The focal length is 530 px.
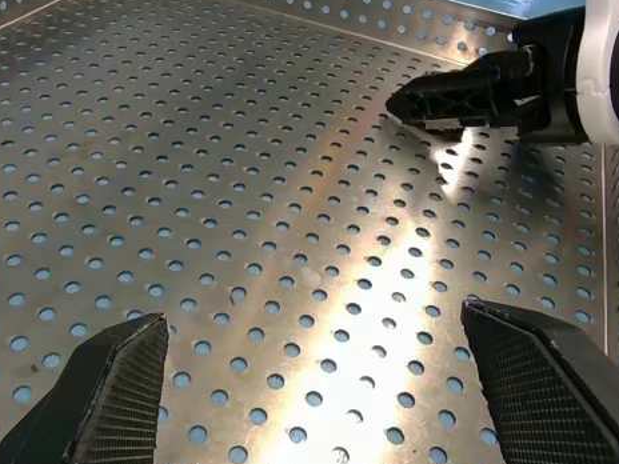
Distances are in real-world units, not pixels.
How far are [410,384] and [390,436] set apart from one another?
25 mm

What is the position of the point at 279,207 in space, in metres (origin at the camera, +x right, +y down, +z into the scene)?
(-0.017, -0.013, 0.284)

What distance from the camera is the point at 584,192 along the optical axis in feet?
1.07

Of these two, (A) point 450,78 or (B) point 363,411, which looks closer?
(B) point 363,411

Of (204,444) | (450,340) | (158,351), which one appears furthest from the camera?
(450,340)

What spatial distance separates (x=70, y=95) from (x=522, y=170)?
28.7 centimetres

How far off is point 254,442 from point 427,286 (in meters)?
0.11

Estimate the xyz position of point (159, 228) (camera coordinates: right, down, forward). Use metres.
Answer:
(-0.076, -0.001, 0.260)

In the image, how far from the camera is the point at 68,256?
23.8 cm

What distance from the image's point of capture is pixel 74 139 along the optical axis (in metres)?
0.30

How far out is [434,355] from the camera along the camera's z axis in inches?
9.04

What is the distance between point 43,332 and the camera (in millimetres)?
209

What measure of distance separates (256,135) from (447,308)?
159mm

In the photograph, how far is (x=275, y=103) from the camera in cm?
35.5

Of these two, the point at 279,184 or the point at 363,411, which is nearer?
the point at 363,411

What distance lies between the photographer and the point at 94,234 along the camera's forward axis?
25.1 cm

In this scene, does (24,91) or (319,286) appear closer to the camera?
(319,286)

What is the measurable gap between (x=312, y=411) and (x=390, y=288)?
0.249 ft

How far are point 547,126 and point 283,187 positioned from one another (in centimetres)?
14.9

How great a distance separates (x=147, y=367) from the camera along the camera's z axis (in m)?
0.09

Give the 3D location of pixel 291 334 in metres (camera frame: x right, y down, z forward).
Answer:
(-0.008, 0.044, 0.226)

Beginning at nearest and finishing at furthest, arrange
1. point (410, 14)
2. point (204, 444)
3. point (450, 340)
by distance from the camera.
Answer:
point (204, 444) < point (450, 340) < point (410, 14)

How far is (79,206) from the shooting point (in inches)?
10.32
